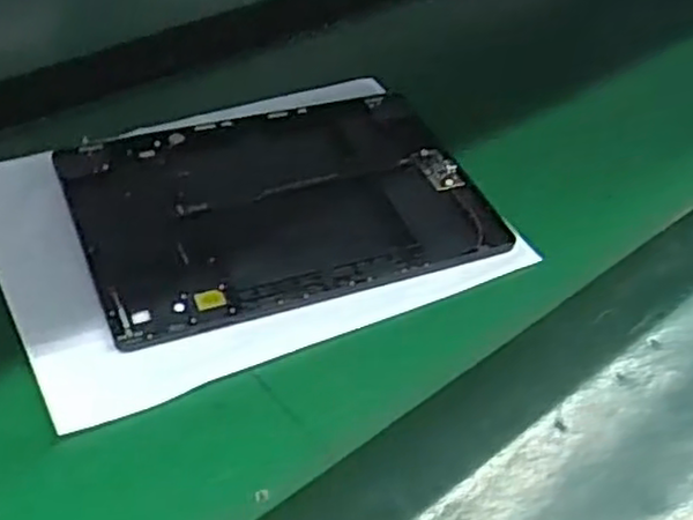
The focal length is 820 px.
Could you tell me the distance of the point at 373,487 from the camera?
0.354 metres

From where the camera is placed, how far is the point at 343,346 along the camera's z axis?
42.2cm

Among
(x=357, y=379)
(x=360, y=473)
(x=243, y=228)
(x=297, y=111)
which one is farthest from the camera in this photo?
(x=297, y=111)

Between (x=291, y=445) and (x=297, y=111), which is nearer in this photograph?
(x=291, y=445)

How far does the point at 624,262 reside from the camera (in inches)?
18.79

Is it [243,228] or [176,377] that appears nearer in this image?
[176,377]

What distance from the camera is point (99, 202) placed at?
0.473 meters

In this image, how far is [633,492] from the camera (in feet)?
1.212

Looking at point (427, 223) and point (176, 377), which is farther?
point (427, 223)

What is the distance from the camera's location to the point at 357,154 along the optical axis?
1.751ft

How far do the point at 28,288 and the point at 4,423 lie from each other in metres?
0.080

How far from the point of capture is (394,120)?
56.7 cm

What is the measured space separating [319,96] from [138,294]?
216mm

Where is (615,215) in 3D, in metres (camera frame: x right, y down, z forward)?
(0.178, -0.029, 0.539)

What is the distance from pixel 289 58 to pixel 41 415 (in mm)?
358

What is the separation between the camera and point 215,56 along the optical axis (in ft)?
2.006

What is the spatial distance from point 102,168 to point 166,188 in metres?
0.043

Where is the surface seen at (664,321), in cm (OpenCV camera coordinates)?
(17.5, 3.4, 44.5)

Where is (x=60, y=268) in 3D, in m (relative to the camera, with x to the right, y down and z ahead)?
(-0.150, 0.005, 0.431)

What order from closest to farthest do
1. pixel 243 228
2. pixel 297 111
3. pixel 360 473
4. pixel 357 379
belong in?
pixel 360 473 → pixel 357 379 → pixel 243 228 → pixel 297 111

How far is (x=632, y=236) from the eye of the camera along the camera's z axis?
50.4 cm

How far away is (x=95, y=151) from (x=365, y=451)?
255 mm

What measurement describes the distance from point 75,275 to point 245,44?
279 millimetres
